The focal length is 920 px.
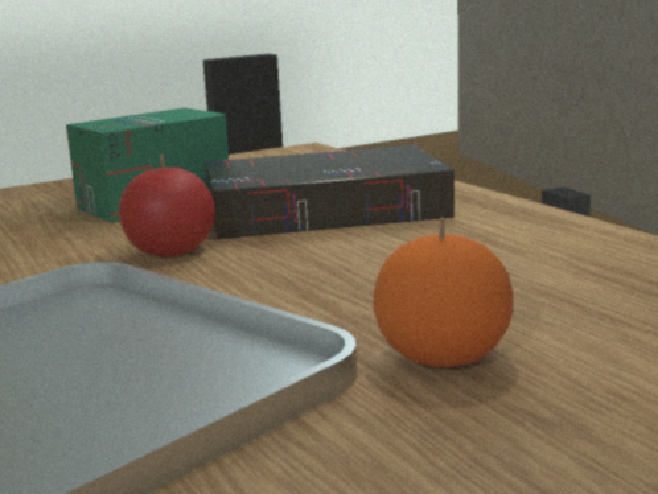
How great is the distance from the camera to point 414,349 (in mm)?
434

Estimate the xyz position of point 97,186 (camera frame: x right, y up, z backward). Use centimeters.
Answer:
(-19.2, 5.0, -76.3)

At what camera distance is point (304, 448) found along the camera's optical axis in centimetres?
38.3

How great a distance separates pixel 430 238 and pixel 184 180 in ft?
0.80

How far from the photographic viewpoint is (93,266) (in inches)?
23.30

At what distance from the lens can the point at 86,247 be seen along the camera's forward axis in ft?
2.27

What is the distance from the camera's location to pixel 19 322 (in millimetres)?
534

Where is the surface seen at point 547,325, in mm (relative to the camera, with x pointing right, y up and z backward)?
(119, -43, -500)

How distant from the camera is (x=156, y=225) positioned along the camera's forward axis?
2.050 ft

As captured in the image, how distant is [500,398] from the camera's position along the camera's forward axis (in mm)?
419

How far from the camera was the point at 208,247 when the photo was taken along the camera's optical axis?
675 millimetres

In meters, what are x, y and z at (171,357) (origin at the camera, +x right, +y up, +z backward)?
(-0.081, -0.057, -0.475)

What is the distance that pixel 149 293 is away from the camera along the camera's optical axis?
1.870 ft

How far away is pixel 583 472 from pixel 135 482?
0.564 feet
